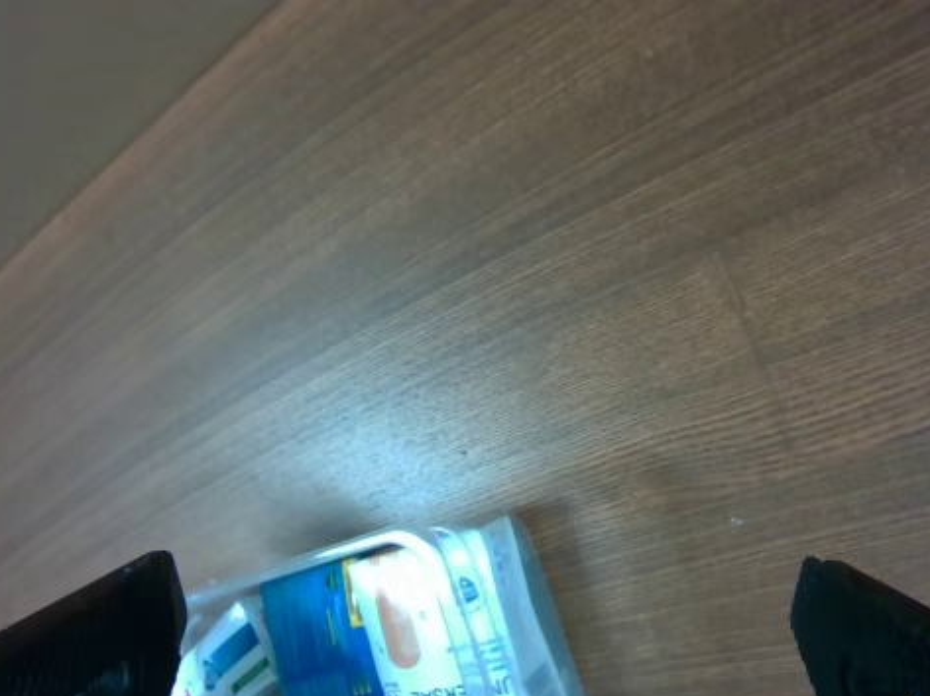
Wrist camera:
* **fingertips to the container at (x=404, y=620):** 9.1 inches
